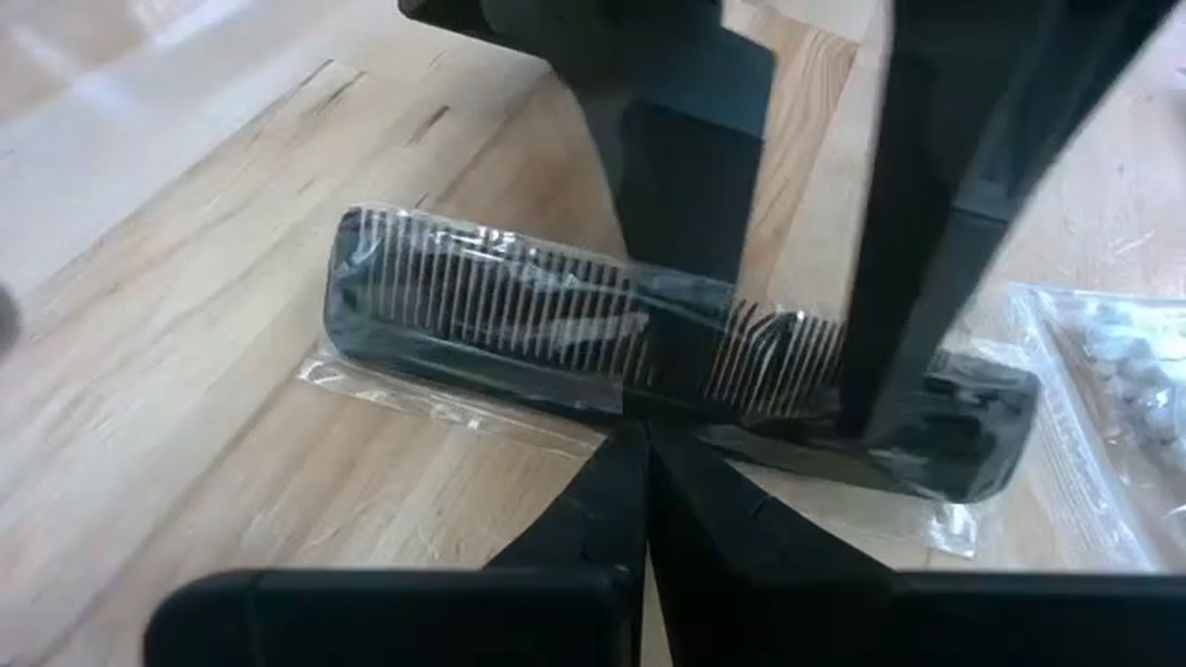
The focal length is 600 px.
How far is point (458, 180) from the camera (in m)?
0.14
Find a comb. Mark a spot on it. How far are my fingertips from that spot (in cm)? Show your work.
Where the fingertips would meet: pixel (652, 444), depth ≈ 11.0 cm
Comb: pixel (508, 315), depth ≈ 10.9 cm
Forward = object depth - fingertip depth = 10.9 - 11.0 = -0.1 cm
Right of the fingertips ≈ -2.6 cm
Down from the fingertips ≈ -2.3 cm
Distance = √(forward² + right² + down²) = √((-0.1)² + (-2.6)² + (-2.3)²) = 3.5 cm
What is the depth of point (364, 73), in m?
0.16
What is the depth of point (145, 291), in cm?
12.1
